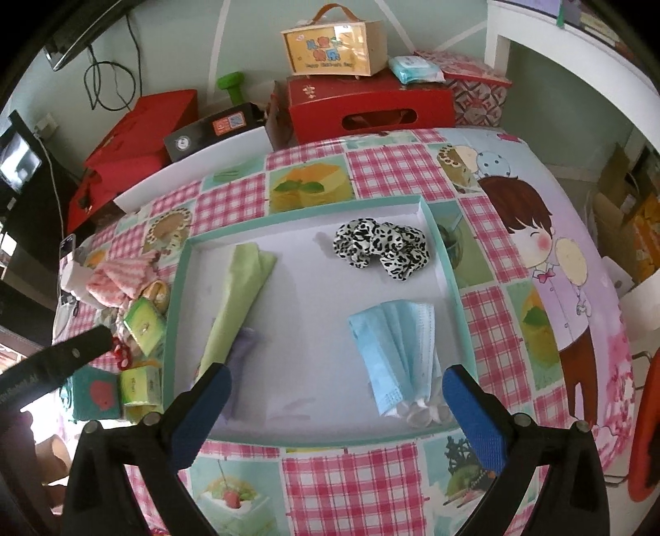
Which of pixel (260, 122) and pixel (247, 405) is at the greater distance from the camera? Tell me briefly.
pixel (260, 122)
Does pixel (232, 437) lie farther from the camera than pixel (394, 400)? Write 1 for yes and 0 for no.
1
Camera distance of pixel (440, 441)? Tell me briefly.
Close to 17.7 cm.
Farther one, pixel (317, 313) or pixel (211, 238)? Answer in a sentence.
The farther one is pixel (211, 238).
